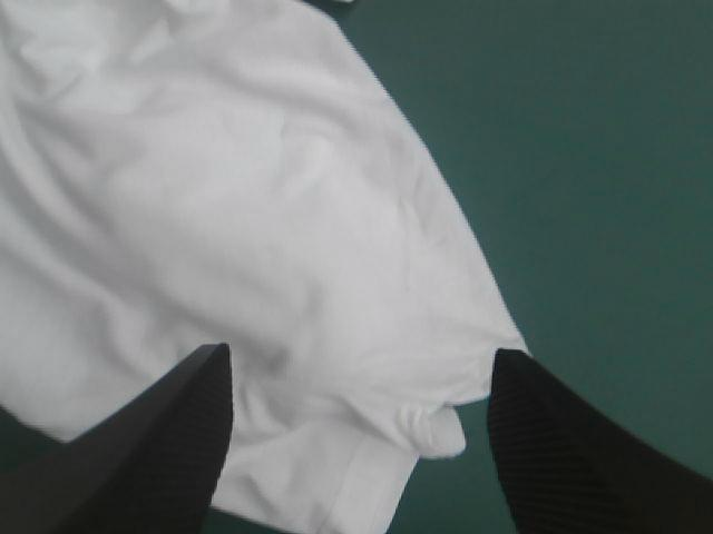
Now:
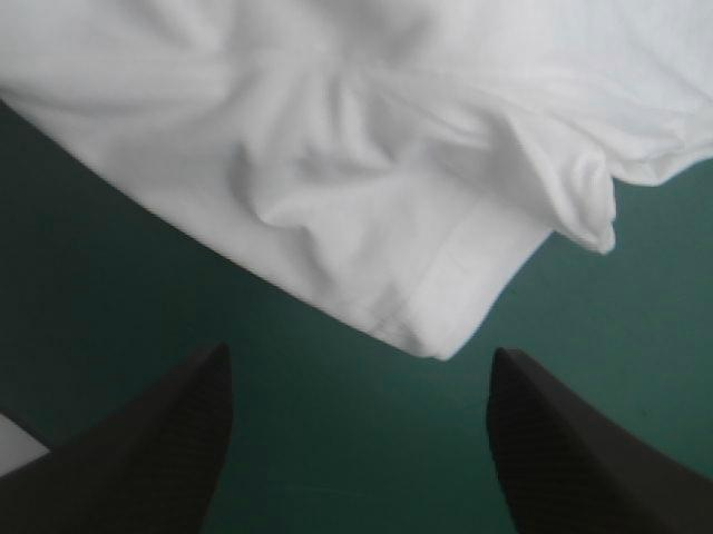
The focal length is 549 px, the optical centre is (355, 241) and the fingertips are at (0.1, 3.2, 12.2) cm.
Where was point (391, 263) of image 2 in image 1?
[312, 489]
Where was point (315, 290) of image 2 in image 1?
[267, 516]
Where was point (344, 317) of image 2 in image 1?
[292, 529]
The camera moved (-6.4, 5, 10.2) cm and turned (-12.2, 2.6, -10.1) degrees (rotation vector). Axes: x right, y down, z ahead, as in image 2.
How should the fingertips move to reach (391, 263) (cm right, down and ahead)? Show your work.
Match in image 1: (312, 489)
Lens distortion: small
Corrected for the turn = (312, 489) rotated by (12.2, -2.6, 10.1) degrees = (260, 348)
Parallax in x = 260 - 391 = -131 px
Pixels from centre = 260 - 355 = -95 px
Depth = (focal length * move right - pixels from centre * move ahead) / parallax = (549 * (-6.4) - (-95) * 10.2) / (-131) = (-3513.6 - (-969)) / (-131) = -2544.6 / (-131) = 19.4 cm
Right of the camera = (x - centre x) * depth / focal length = (391 - 355) * 19.4 / 549 = 1.3 cm
Down from the camera = (y - centre y) * depth / focal length = (263 - 241) * 19.4 / 549 = 0.8 cm
From the fingertips = (right, down, depth) - fingertips = (1.3, 0.8, 19.4) - (0.1, 3.2, 12.2) = (1.2, -2.4, 7.2) cm
Would the fingertips close on that exact spot? no
